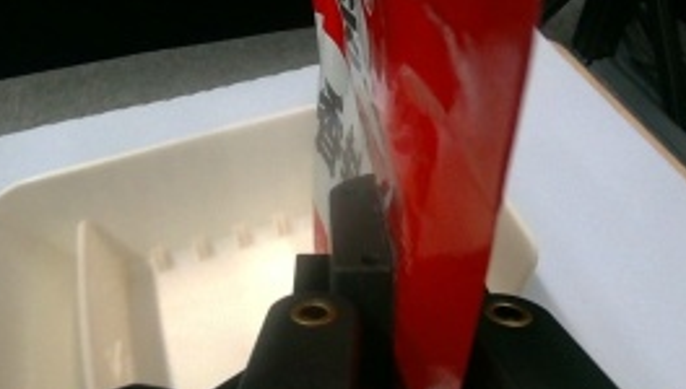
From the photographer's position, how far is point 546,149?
404mm

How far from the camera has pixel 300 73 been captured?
1.515 ft

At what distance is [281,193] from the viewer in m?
0.334

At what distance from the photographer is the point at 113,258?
31.6cm

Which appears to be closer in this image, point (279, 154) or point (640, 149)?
point (279, 154)

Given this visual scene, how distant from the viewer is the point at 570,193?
377mm

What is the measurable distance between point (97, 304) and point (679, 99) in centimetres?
133.7

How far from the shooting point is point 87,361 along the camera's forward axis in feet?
0.793

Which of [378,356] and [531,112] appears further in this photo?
[531,112]

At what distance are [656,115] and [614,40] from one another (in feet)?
0.748

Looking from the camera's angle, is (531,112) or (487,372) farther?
(531,112)

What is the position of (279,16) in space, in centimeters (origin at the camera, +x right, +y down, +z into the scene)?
(-15.2, -42.0, 133.0)

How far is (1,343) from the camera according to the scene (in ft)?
0.772

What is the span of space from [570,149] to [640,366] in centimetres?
16.0

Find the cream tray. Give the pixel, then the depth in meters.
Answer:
(29, 265), 0.281 meters

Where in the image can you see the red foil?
(430, 123)

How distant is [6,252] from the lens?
266mm

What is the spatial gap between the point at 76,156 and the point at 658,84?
1333 millimetres

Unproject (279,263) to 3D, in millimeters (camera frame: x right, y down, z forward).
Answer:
(-39, 42, 342)
